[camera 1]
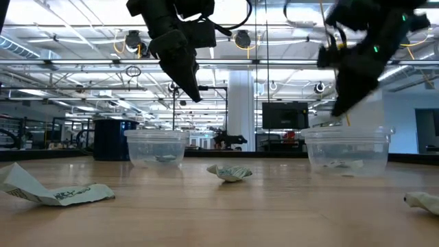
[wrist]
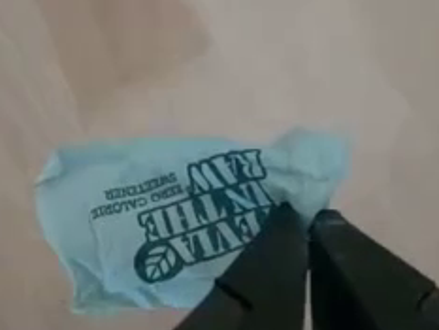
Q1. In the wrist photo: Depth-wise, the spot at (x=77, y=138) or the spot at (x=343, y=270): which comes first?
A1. spot at (x=343, y=270)

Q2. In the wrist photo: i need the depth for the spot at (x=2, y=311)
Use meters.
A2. 0.188

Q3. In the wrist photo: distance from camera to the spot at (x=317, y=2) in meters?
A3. 0.202

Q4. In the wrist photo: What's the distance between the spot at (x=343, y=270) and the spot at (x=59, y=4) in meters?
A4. 0.157

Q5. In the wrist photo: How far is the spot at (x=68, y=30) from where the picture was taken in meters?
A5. 0.202

